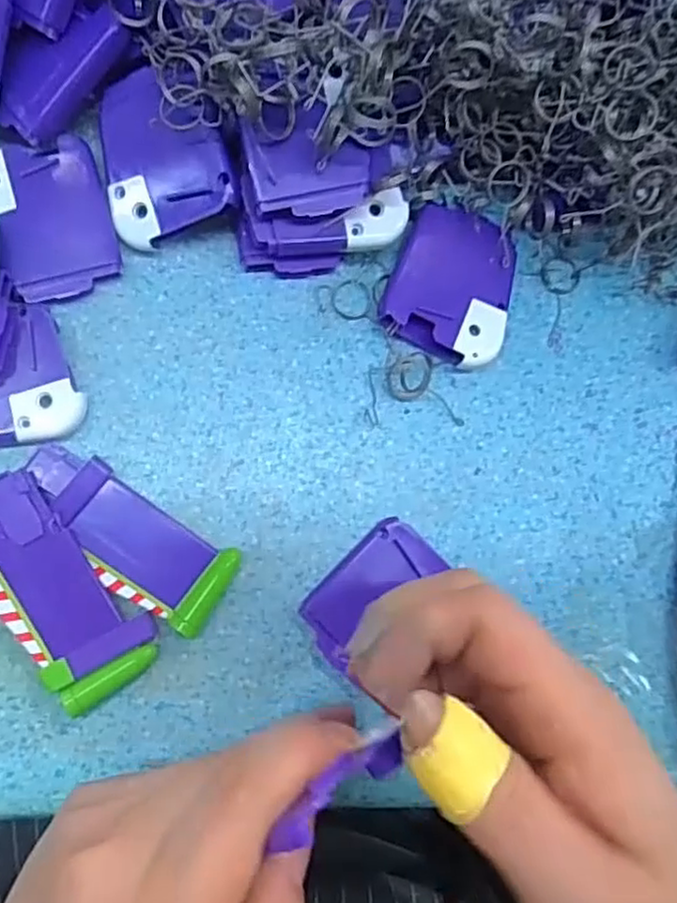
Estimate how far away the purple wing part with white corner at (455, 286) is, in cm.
28.7
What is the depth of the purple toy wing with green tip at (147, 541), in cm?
26.6
